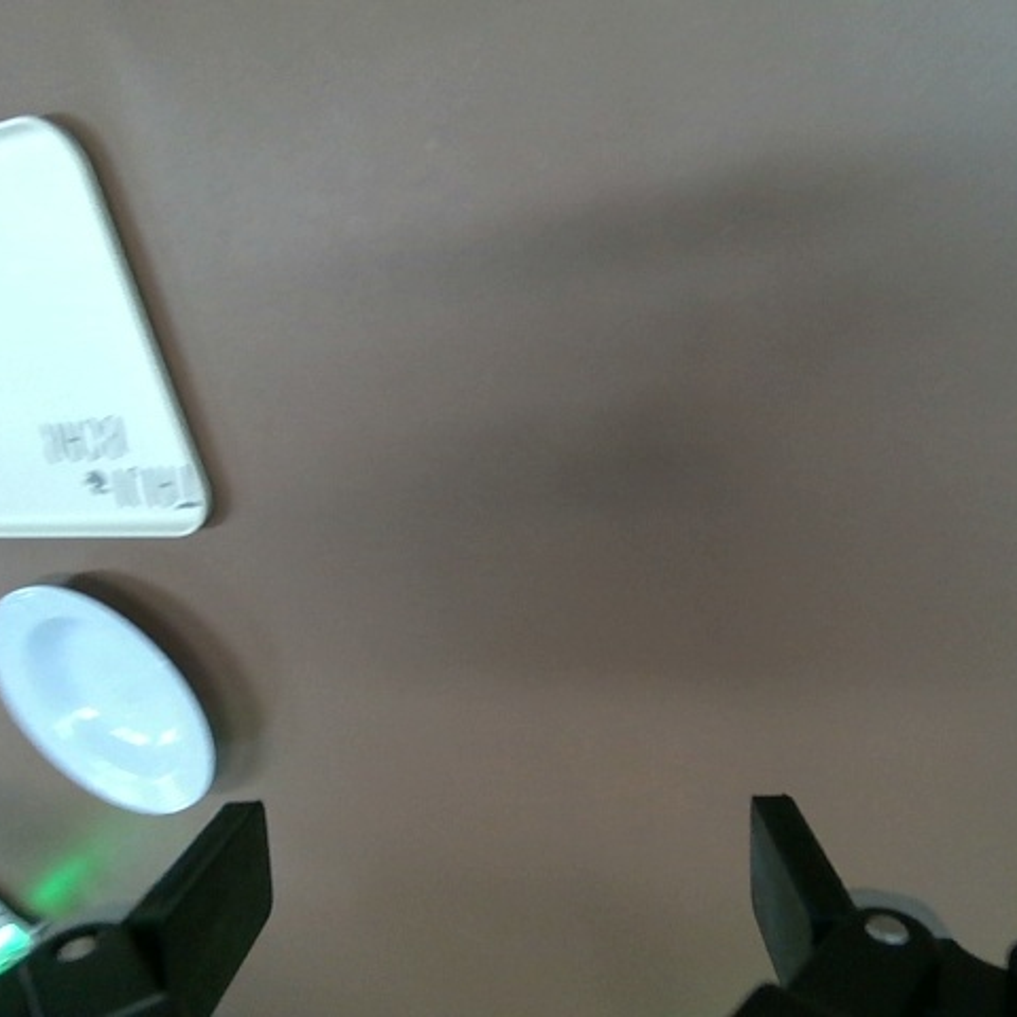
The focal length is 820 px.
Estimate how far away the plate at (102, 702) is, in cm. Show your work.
Real span ≈ 21.9 cm
Edge pixels: (0, 601), (198, 799)
Span in pixels = √((198 - 0)² + (799 - 601)²) = 280 px
Depth = focal length · real span / span in pixels = 820 · 21.9 / 280 = 64.1 cm
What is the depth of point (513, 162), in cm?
39.0
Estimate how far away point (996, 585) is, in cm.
39.3
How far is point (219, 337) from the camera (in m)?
0.495
